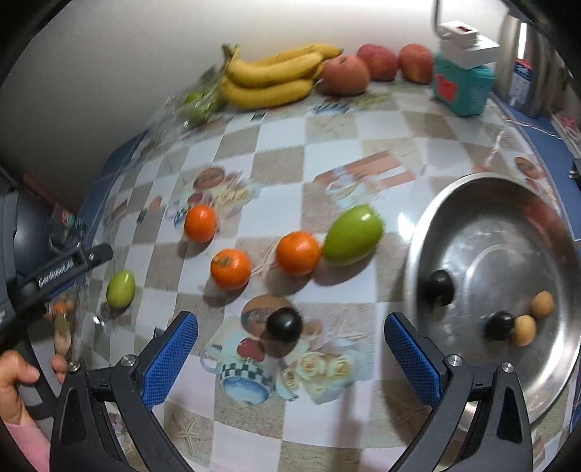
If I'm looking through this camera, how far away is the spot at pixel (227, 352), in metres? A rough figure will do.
~0.18 metres
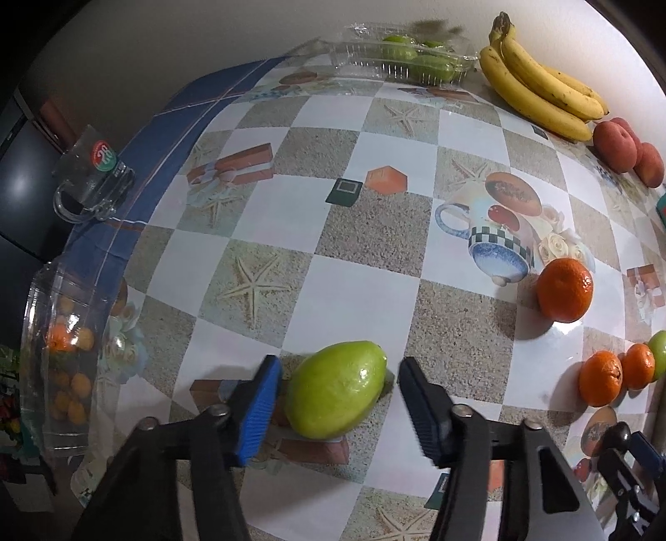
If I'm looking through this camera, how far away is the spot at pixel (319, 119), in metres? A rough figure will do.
~0.20 metres
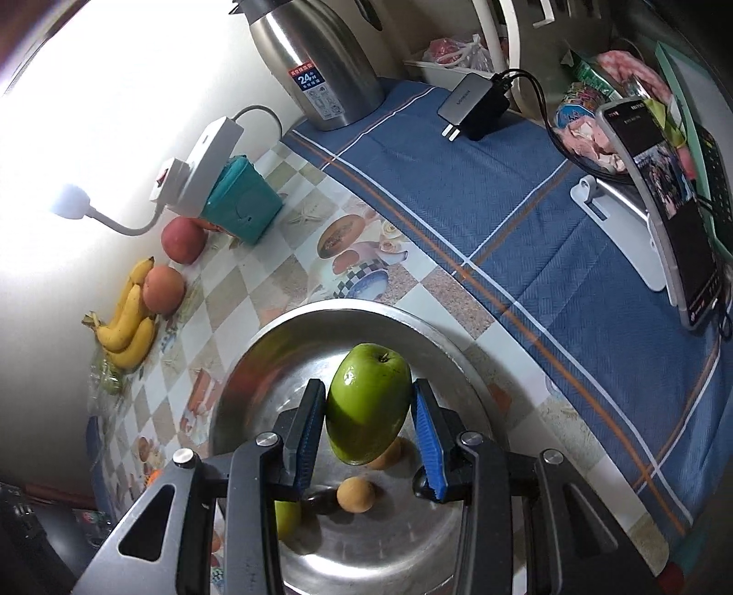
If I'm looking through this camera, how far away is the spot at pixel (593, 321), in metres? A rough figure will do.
~0.14 metres
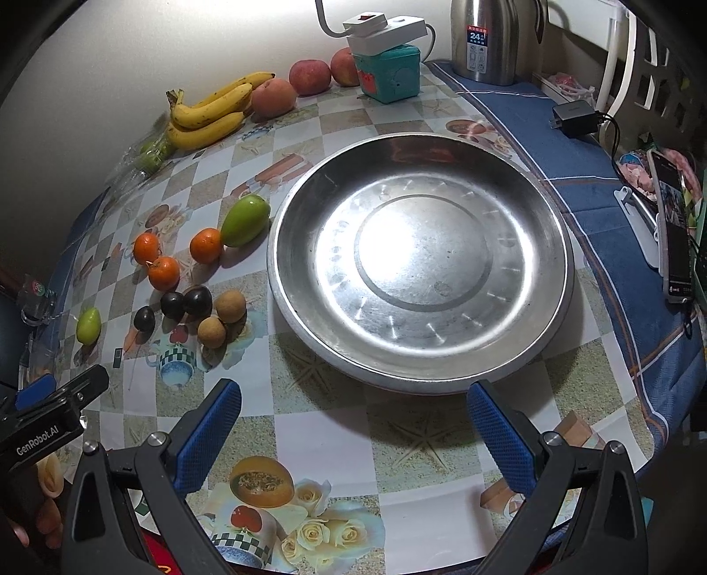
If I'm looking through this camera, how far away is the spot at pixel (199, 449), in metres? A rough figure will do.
~0.07 metres
